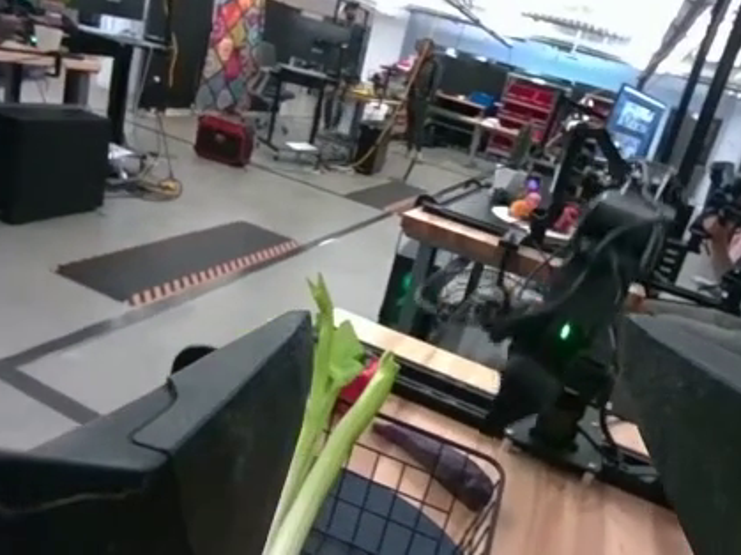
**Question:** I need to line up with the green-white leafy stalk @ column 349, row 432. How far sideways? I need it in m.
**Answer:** left by 0.08

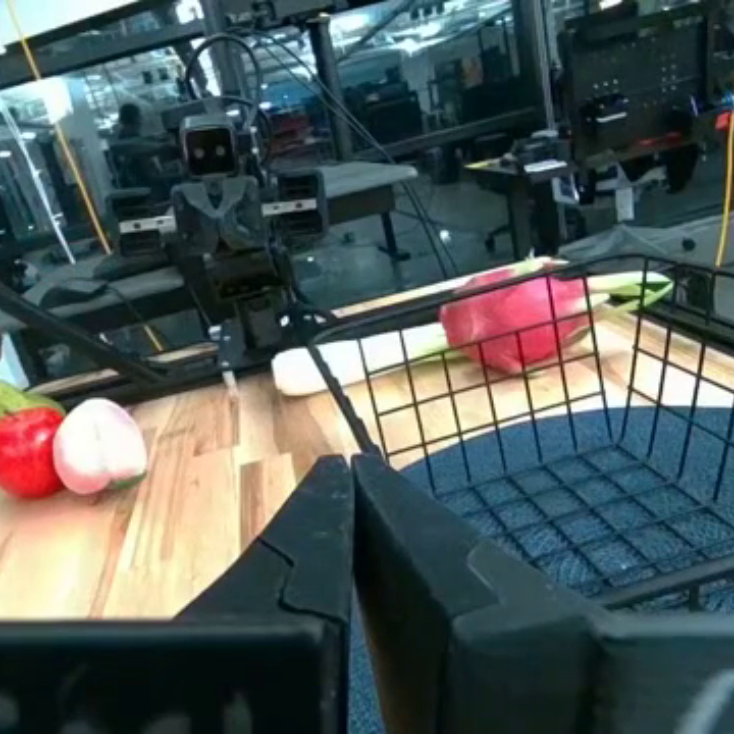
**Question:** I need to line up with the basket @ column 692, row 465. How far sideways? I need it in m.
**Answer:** right by 0.23

